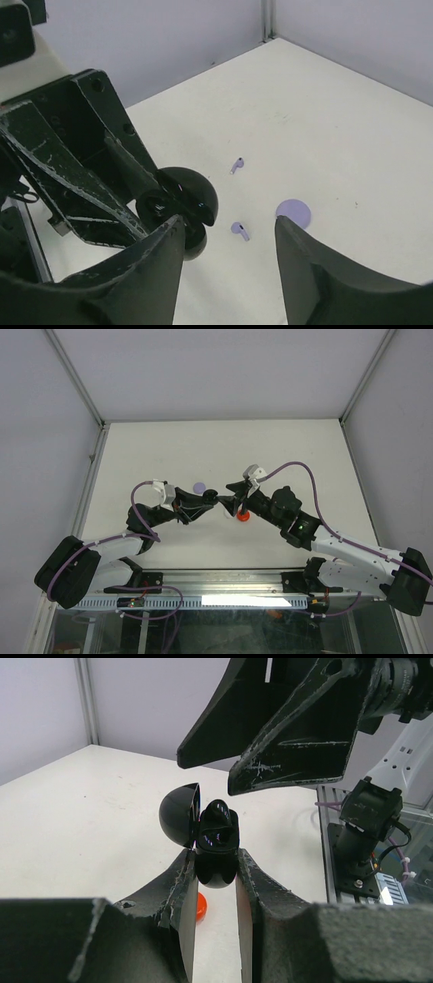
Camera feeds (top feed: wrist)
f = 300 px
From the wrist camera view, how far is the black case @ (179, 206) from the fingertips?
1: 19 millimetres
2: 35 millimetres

2

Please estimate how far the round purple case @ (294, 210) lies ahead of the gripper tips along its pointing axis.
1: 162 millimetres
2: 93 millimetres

1

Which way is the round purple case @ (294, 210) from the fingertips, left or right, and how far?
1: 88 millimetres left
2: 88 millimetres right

2

